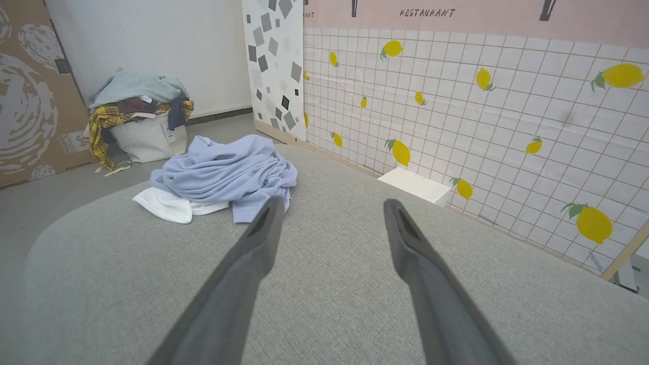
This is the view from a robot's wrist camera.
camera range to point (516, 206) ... 75.6 centimetres
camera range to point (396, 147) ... 99.2 centimetres
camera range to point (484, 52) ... 68.1 centimetres
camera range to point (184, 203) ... 36.5 centimetres
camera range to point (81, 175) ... 122.9 centimetres
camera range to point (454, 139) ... 82.2 centimetres
